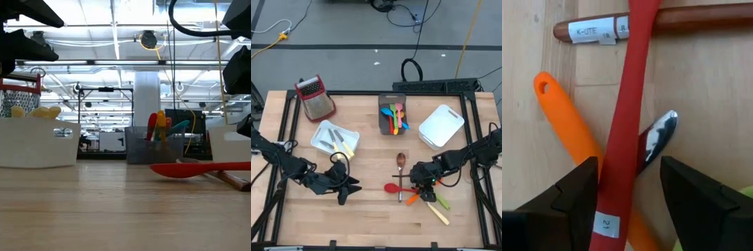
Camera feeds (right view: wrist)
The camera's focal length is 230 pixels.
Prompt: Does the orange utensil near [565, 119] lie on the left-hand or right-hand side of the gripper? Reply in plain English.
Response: Aligning the TCP with the orange utensil near [565, 119] requires a shift to the left.

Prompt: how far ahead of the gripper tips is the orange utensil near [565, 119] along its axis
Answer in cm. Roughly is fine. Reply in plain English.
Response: Looking down the gripper's axis, the fingertips are behind the orange utensil near [565, 119] by 3 cm.

